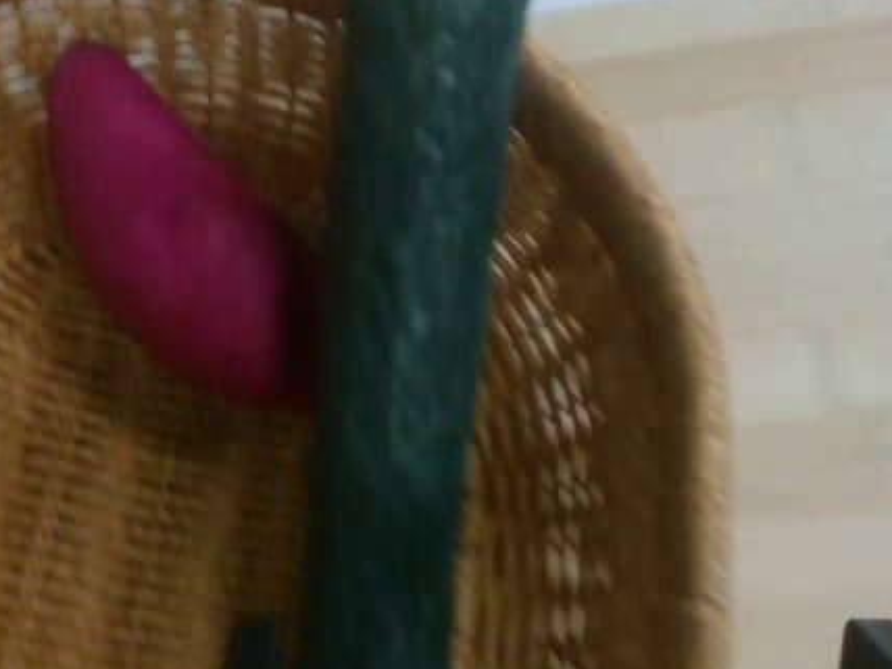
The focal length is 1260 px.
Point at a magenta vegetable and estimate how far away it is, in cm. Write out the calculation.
Location: (178, 240)
Edges: (104, 306), (240, 180)
Span in pixels = √((240 - 104)² + (306 - 180)²) = 185 px
Physical span ≈ 4.7 cm
Depth = focal length × physical span / span in pixels = 1260 × 4.7 / 185 = 32.0 cm
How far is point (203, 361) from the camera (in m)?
0.308
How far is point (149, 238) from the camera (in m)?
0.305
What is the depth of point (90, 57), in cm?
32.7
